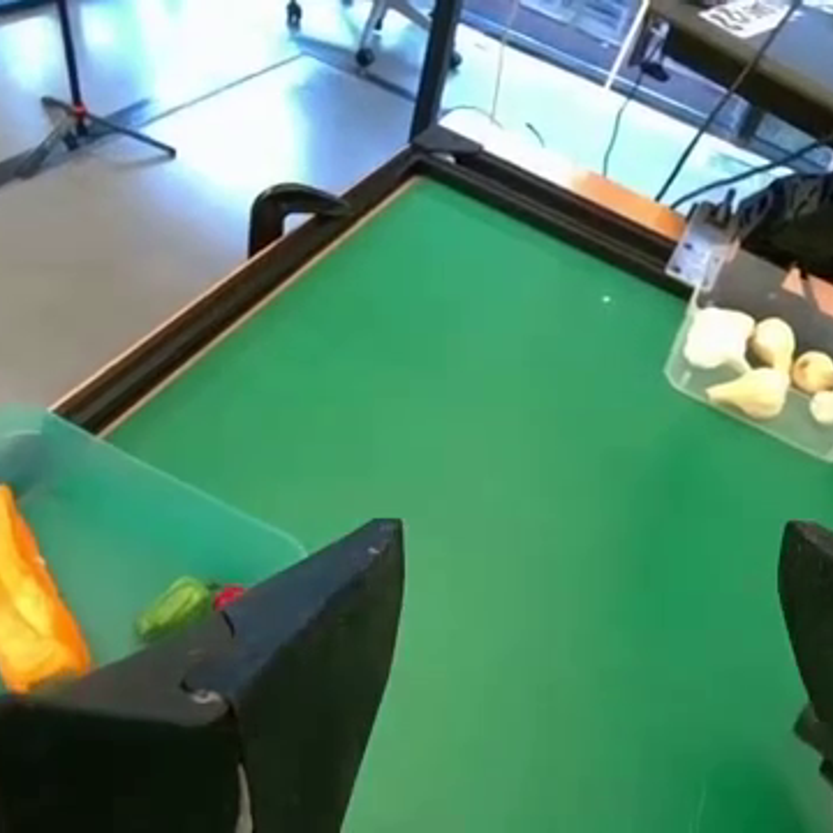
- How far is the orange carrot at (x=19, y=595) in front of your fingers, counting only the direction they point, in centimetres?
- 21.1 centimetres
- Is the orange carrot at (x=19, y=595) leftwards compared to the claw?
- yes
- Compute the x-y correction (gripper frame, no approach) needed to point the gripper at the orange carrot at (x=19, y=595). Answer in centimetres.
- 25.6 centimetres to the left; 14.5 centimetres down
